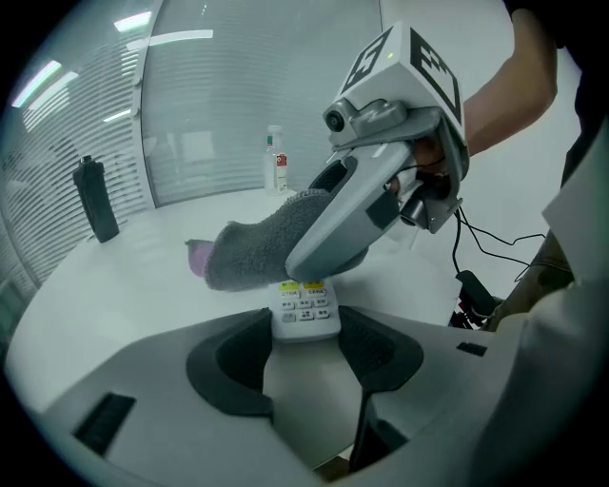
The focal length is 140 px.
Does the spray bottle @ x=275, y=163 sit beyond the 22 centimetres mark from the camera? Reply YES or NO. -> YES
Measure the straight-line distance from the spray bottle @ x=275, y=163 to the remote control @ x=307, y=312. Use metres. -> approximately 0.411 metres
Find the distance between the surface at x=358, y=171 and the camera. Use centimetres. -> approximately 9.6 centimetres
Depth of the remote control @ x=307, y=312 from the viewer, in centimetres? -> approximately 7.2 centimetres
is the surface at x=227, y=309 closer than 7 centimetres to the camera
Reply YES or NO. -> NO
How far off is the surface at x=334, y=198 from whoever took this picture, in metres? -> approximately 0.099 metres
